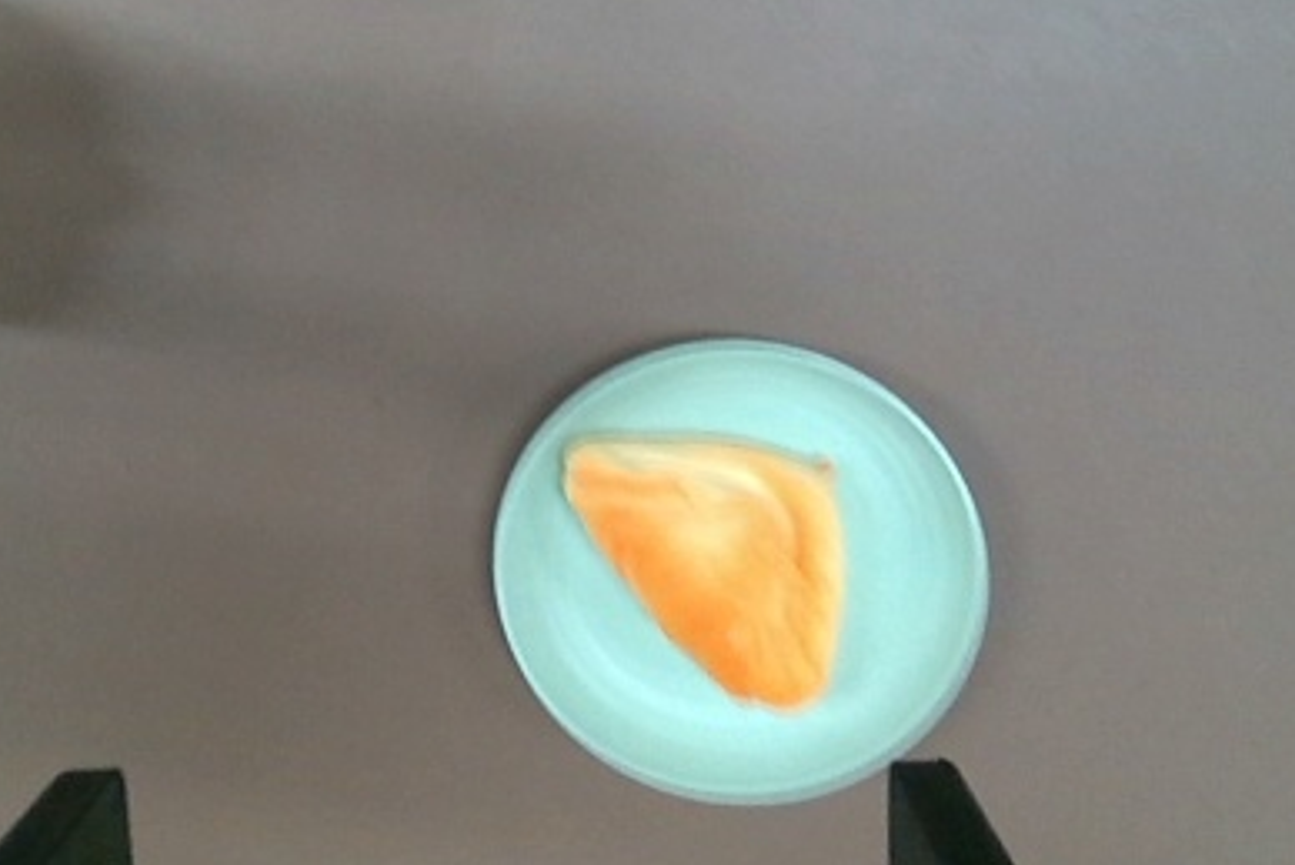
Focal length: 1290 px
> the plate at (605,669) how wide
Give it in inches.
roughly 8.0 in
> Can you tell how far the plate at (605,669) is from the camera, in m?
Approximately 0.555 m.
